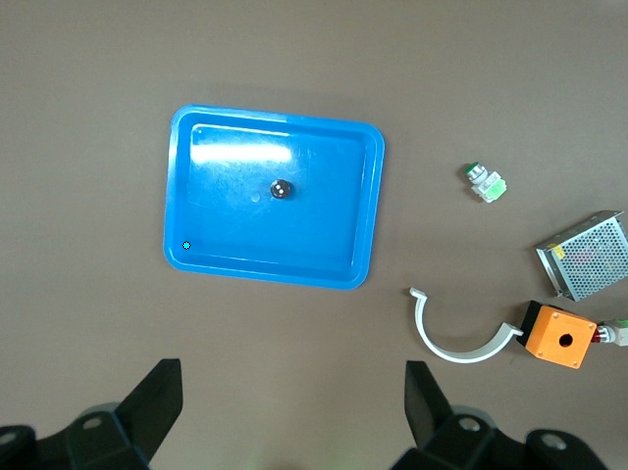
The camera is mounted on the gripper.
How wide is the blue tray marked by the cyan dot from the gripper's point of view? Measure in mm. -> about 335 mm
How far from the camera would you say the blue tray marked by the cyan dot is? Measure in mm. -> about 640 mm
